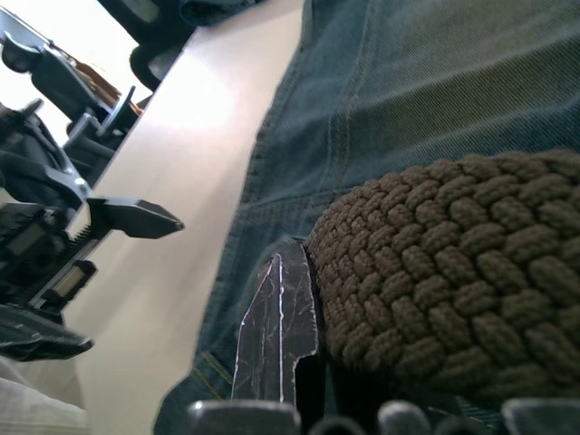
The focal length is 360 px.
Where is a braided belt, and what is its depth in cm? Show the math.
Location: (453, 273)
Endpoints: (443, 160), (443, 391)
Apparent span = 391 − 160 = 231 px
Physical span ≈ 4.0 cm
Depth = focal length × physical span / apparent span = 360 × 4.0 / 231 = 6.2 cm
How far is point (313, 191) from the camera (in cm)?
20.6
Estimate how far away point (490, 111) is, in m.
0.147
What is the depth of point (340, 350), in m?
0.061
